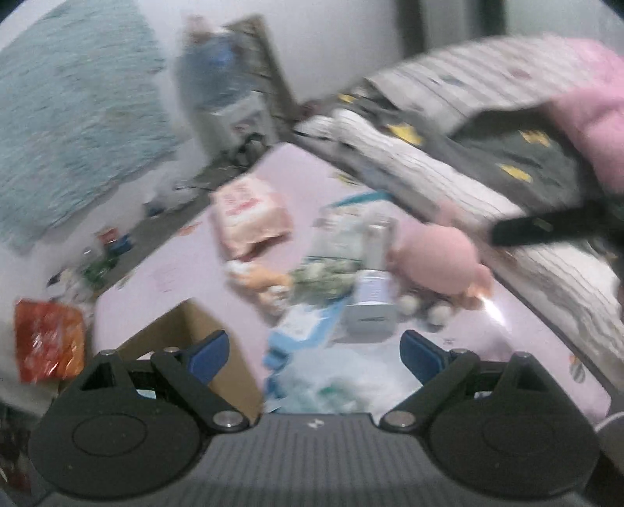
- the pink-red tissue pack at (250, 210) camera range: 47.3 centimeters
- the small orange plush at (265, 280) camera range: 39.2 centimeters
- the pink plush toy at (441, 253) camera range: 31.2 centimeters
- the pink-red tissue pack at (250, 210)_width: 12.1 centimeters
